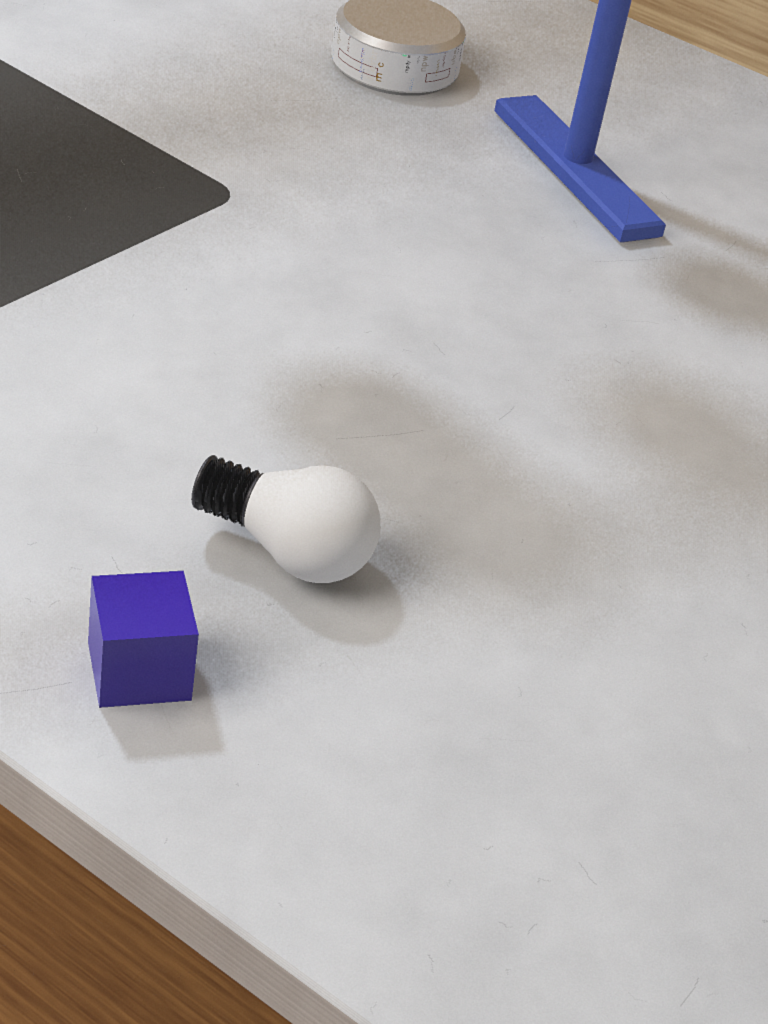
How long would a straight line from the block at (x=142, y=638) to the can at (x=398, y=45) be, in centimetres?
56.8
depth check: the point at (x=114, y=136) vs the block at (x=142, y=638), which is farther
point at (x=114, y=136)
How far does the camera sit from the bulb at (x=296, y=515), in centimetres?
75.3
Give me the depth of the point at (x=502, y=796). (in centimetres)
70.5
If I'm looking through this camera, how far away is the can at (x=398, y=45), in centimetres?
113.2
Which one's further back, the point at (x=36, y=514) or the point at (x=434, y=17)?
point at (x=434, y=17)
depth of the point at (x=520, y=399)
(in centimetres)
91.4
